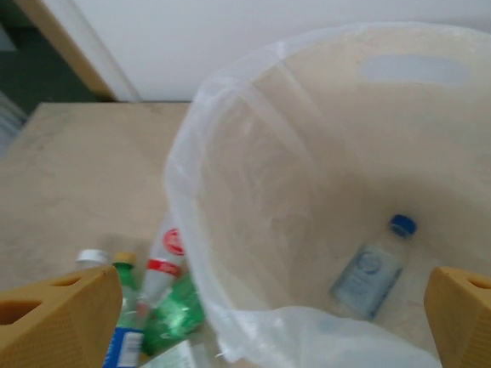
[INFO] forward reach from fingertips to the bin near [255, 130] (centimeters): 19.4
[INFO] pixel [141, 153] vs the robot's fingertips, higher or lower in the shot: higher
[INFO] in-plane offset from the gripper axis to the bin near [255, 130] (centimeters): left 1.5; down 3.0
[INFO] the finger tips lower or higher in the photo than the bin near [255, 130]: lower
